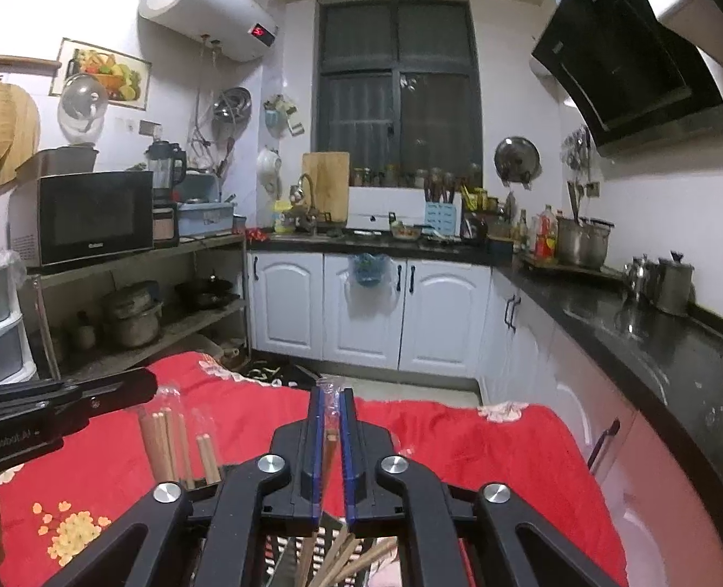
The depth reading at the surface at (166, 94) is 1.31 meters.
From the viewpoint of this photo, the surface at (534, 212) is 1.84 meters away.
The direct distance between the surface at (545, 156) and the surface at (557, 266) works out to 1.19 meters.
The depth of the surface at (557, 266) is 0.99 meters.
